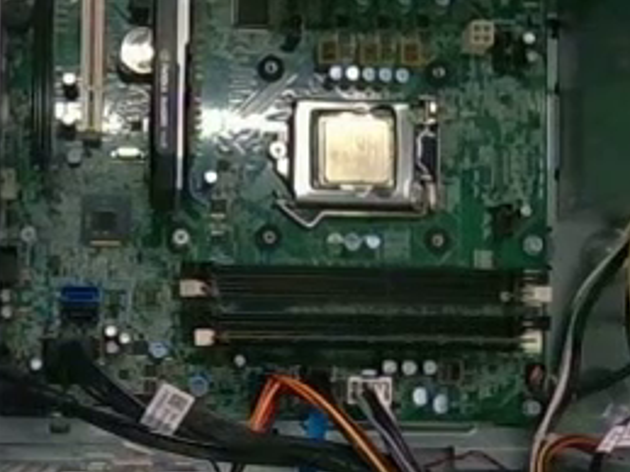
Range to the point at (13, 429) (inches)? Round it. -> 16
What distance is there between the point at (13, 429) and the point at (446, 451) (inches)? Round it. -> 8
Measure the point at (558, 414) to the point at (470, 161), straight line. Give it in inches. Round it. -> 5
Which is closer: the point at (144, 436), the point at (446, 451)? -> point at (144, 436)
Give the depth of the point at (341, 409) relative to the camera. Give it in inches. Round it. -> 15
